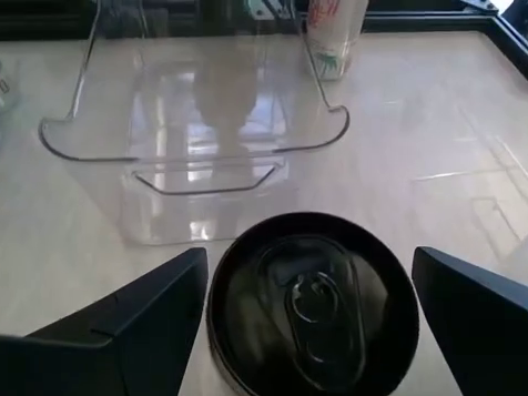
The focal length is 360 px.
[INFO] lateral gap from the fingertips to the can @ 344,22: Right 50 millimeters
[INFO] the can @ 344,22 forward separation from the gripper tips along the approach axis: 290 millimeters
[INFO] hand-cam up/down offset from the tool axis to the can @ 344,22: Up 96 millimeters
